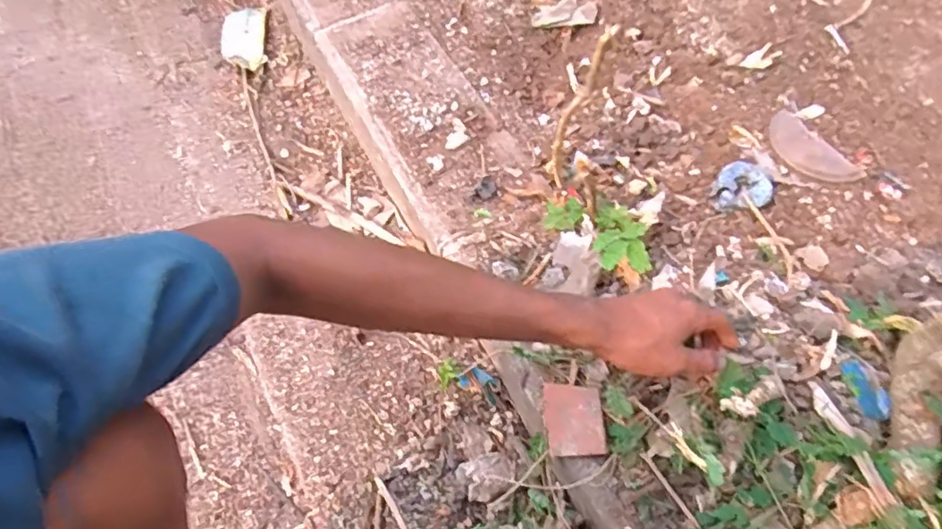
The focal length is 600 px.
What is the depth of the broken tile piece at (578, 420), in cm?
53.8
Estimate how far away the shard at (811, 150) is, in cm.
69.2
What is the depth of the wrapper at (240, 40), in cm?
101.6
